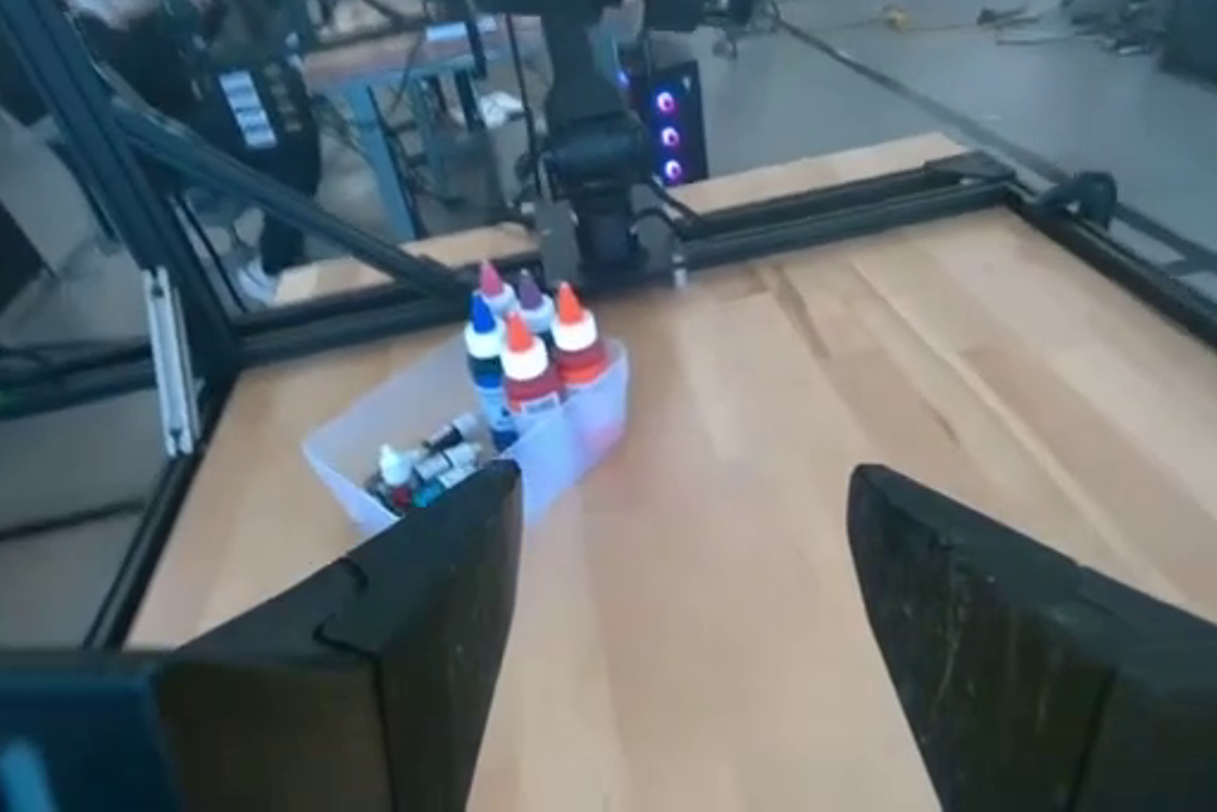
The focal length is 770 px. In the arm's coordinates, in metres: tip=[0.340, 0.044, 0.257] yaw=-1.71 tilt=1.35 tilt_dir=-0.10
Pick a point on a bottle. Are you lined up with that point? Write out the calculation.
Bottle: pixel (534, 391)
Going straight down, the gripper lands: below the picture
Offset right in the picture ~ -0.091 m
Offset up in the picture ~ 0.308 m
Picture right, in the arm's axes = (cos(yaw), sin(yaw)) = (cos(-1.71), sin(-1.71)) = (-0.139, -0.990)
Picture up, in the arm's axes = (-sin(yaw), cos(yaw)) = (0.990, -0.139)
Move = offset right * picture right + offset up * picture up = -0.091 * (-0.139, -0.990) + 0.308 * (0.990, -0.139) = (0.318, 0.047) m
Goal = tip + move = (0.340, 0.044) + (0.318, 0.047) = (0.658, 0.091) m
Distance to move = sqrt(0.318**2 + 0.047**2) = 0.321 m
Lined up (within 0.02 m)? 0.321 >= 0.02, so no
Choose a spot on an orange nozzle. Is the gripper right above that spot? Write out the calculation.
Orange nozzle: pixel (572, 313)
Going straight down, the gripper lands: below the picture
Offset right in the picture ~ -0.063 m
Offset up in the picture ~ 0.342 m
Picture right, in the arm's axes = (cos(yaw), sin(yaw)) = (cos(-1.71), sin(-1.71)) = (-0.139, -0.990)
Picture up, in the arm's axes = (-sin(yaw), cos(yaw)) = (0.990, -0.139)
Move = offset right * picture right + offset up * picture up = -0.063 * (-0.139, -0.990) + 0.342 * (0.990, -0.139) = (0.347, 0.015) m
Goal = tip + move = (0.340, 0.044) + (0.347, 0.015) = (0.687, 0.059) m
Distance to move = sqrt(0.347**2 + 0.015**2) = 0.347 m
Lined up (within 0.02 m)? 0.347 >= 0.02, so no
